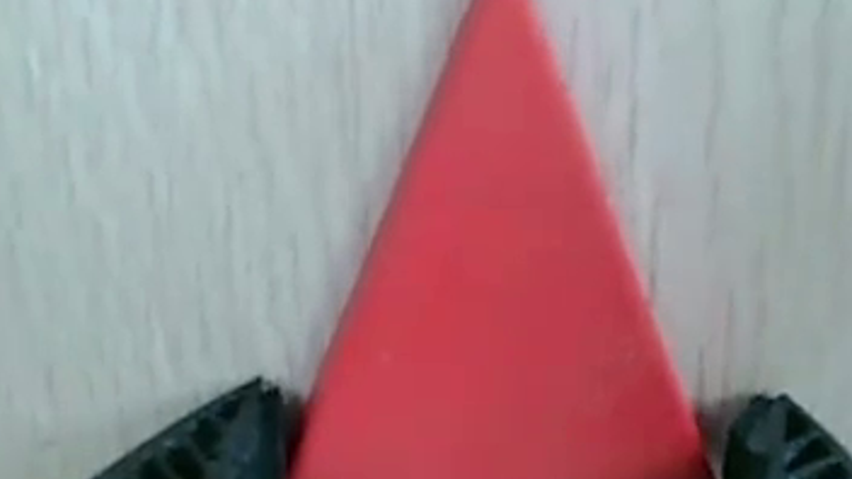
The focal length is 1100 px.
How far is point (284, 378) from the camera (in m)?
0.119
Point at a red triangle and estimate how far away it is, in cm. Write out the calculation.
Position in the image: (499, 470)
Endpoints: (337, 331), (706, 465)
Apparent size = sqrt((706 - 337)^2 + (465 - 331)^2) = 393 px
True size: about 4.2 cm
Depth = focal length * true size / apparent size = 1100 * 4.2 / 393 = 11.8 cm
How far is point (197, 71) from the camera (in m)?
0.105
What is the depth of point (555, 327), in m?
0.112
